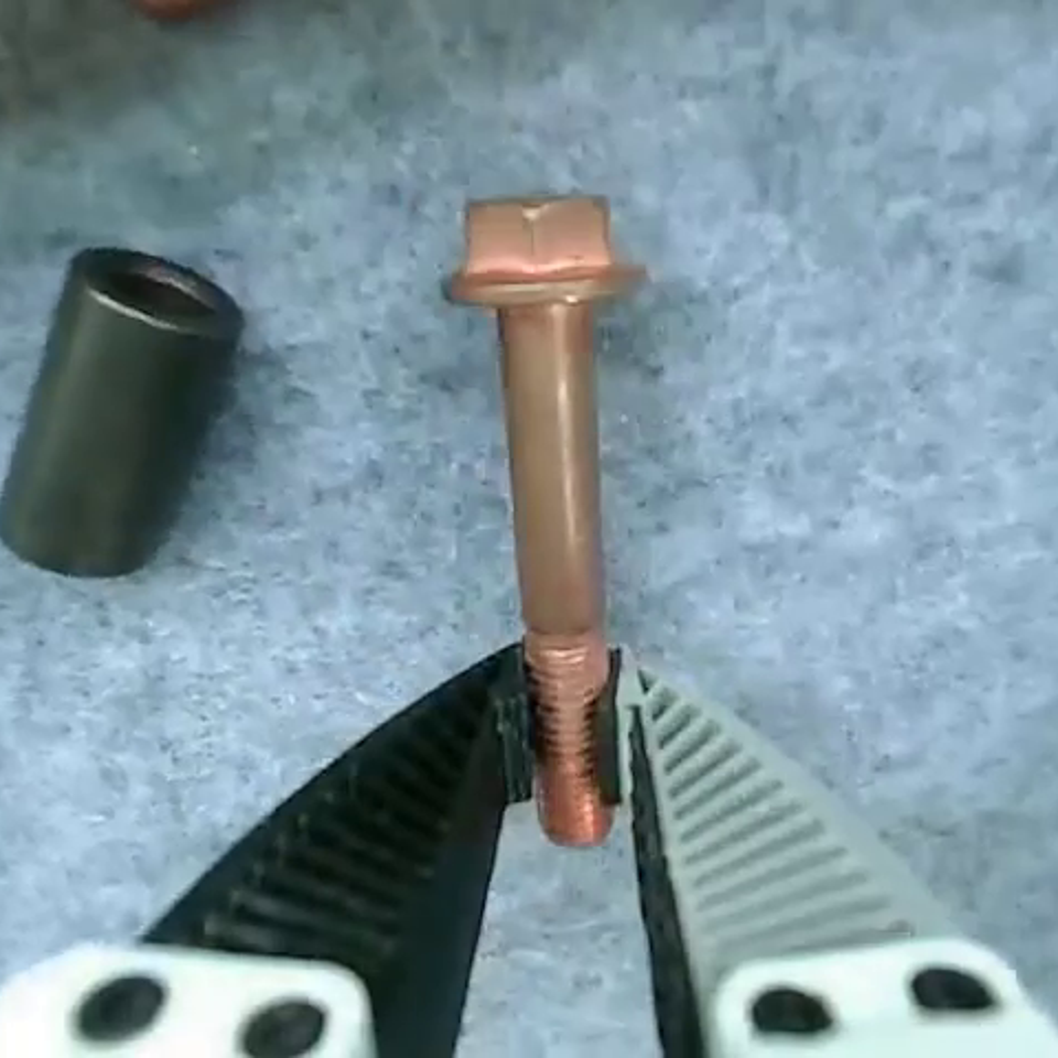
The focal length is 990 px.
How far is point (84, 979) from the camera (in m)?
0.073
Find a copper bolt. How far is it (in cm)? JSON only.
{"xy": [547, 439], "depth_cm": 10.3}
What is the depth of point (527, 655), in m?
0.119
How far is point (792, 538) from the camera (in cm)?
12.2
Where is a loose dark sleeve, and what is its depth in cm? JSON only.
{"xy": [115, 411], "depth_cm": 10.4}
